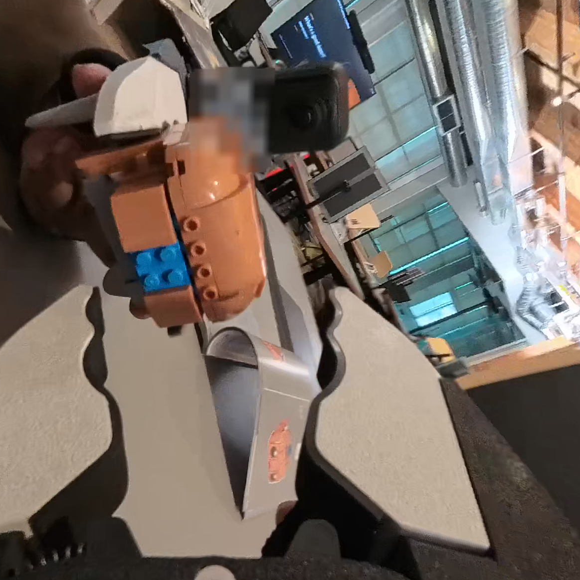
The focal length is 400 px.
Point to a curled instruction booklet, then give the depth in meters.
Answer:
(280,393), 0.351 meters

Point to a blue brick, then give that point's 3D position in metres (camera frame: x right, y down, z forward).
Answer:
(161, 267), at (-0.042, -0.007, 0.123)

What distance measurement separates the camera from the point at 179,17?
498 mm

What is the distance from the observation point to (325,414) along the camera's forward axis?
8.1 centimetres

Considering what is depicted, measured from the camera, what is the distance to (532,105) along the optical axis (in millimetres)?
5609

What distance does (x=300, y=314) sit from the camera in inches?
27.95

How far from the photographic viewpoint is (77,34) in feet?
0.72

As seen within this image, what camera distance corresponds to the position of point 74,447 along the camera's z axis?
6.4 centimetres

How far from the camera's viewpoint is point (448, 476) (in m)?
0.07

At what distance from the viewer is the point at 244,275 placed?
130 mm
